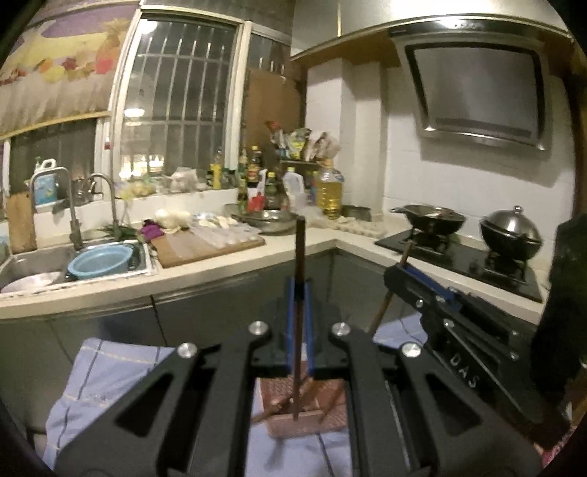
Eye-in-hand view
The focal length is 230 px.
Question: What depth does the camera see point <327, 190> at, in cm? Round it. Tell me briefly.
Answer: Looking through the camera, point <327, 190> is about 113 cm away.

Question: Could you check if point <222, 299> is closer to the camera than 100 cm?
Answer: Yes

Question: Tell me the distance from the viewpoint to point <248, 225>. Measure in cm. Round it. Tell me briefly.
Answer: From the lens, point <248, 225> is about 88 cm away.

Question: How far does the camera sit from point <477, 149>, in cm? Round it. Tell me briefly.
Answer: Looking through the camera, point <477, 149> is about 82 cm away.

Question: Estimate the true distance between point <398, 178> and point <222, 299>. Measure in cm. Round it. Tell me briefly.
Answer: The segment joining point <398, 178> and point <222, 299> has a length of 112 cm.

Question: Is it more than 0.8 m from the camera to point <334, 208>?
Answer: Yes

